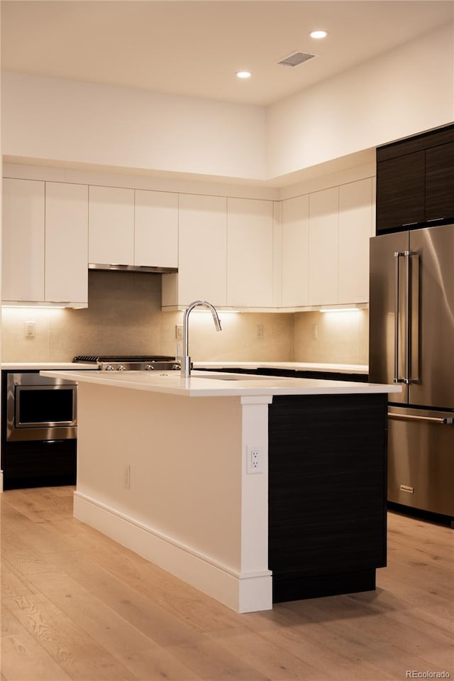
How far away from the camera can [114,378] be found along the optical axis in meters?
3.93

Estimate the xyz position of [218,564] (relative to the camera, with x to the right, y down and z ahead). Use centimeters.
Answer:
(-3, 91, 332)

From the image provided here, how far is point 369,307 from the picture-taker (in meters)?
5.33

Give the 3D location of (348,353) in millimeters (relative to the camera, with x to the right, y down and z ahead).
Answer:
(993, 110, 6652)

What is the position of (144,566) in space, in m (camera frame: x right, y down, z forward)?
(-0.39, 1.07, 3.85)

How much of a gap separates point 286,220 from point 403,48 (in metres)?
2.12

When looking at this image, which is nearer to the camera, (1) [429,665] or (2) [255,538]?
(1) [429,665]

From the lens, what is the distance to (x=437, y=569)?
3.81 metres

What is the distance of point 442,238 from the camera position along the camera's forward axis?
471 centimetres

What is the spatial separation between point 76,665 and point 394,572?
1.67m

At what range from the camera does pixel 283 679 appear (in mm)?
2531

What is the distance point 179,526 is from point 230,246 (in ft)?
11.7

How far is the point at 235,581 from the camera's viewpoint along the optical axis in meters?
3.19

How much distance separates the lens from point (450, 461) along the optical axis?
4.66 metres

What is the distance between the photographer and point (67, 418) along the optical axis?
6051mm

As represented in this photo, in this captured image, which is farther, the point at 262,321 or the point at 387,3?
the point at 262,321

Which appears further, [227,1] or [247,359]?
[247,359]

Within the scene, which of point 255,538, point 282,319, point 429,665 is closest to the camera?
point 429,665

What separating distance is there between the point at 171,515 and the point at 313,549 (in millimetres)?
797

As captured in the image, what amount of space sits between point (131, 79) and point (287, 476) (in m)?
3.70

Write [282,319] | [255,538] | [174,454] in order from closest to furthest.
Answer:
[255,538], [174,454], [282,319]

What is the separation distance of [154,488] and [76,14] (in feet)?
8.98

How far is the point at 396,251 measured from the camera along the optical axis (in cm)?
507
